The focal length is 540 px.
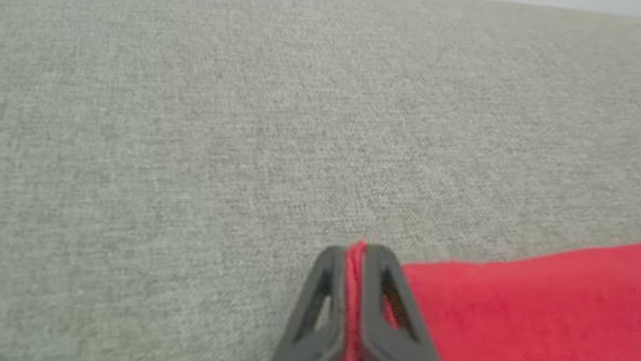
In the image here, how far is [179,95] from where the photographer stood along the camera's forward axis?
0.506 ft

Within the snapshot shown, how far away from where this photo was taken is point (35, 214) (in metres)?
0.114

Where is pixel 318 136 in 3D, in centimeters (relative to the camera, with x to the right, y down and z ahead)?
(-0.1, -1.2, 15.0)

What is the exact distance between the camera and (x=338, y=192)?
134 millimetres

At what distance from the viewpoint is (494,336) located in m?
0.102

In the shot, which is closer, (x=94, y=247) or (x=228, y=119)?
(x=94, y=247)

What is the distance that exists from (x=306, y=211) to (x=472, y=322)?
0.046m

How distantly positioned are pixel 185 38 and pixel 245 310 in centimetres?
11.0

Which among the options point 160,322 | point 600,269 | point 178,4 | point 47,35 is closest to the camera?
point 160,322

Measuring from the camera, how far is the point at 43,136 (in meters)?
0.133

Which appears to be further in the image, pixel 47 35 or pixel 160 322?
pixel 47 35

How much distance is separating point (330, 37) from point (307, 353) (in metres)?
0.148

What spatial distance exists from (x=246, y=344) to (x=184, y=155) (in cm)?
5.6

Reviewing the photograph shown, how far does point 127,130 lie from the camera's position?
0.139 m

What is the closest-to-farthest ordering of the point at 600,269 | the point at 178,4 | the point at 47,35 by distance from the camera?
the point at 600,269
the point at 47,35
the point at 178,4

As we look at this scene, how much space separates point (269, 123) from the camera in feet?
0.493

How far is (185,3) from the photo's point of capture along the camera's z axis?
20.7 centimetres

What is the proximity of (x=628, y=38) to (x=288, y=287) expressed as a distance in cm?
24.5

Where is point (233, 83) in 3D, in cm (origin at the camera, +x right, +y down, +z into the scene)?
(-2.6, -2.9, 16.3)

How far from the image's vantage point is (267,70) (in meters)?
0.173

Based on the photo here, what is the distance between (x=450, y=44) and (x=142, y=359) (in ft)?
0.563

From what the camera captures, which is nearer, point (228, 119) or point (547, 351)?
point (547, 351)

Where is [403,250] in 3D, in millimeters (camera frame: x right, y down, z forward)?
(19, 16, 122)
